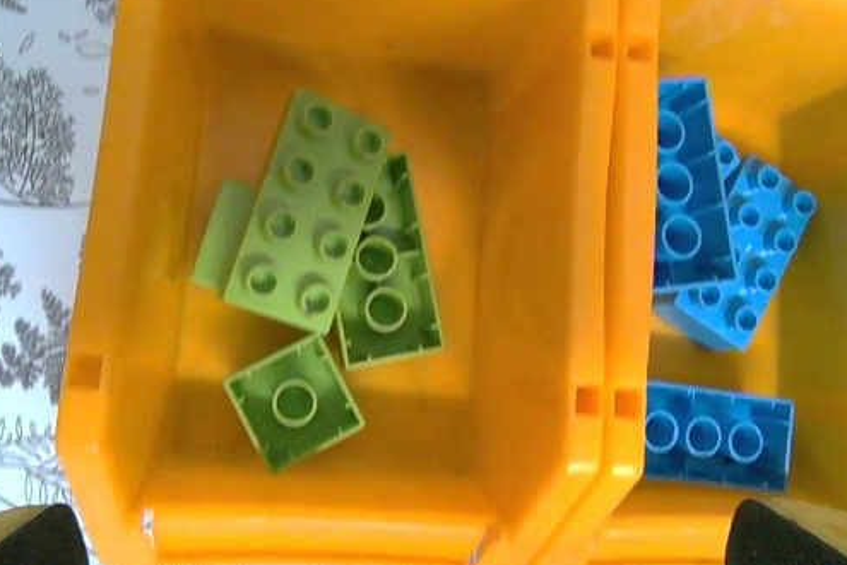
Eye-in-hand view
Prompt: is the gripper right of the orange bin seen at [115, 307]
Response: Yes.

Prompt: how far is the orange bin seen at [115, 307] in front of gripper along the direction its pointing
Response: 5.7 cm.

